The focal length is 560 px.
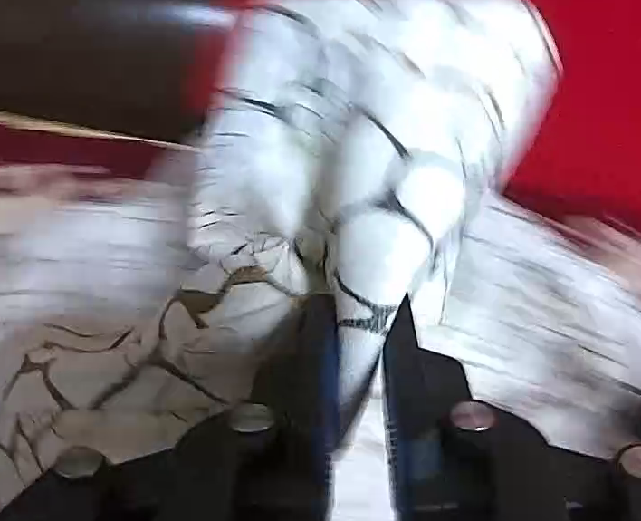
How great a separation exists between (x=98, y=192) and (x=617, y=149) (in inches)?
20.31

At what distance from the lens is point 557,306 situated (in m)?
0.37

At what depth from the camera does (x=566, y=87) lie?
1.652ft

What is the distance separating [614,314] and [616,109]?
27.4 centimetres

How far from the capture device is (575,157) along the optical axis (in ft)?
1.74

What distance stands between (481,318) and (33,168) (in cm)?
36.1

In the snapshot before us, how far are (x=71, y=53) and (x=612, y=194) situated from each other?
56.4 cm

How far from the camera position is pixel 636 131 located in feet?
1.74

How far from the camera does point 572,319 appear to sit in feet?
1.20

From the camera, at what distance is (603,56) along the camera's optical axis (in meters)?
0.50

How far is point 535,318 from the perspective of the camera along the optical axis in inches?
14.68

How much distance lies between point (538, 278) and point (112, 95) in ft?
1.22

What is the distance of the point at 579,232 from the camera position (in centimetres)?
48.1

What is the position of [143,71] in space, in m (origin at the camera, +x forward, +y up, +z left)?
(0.433, 0.155, 0.152)

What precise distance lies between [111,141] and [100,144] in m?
0.01

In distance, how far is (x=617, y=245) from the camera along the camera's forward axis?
475 mm

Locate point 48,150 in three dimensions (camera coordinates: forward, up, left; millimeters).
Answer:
(414, 82, 226)

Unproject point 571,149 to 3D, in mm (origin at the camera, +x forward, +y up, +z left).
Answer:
(527, 108, -261)
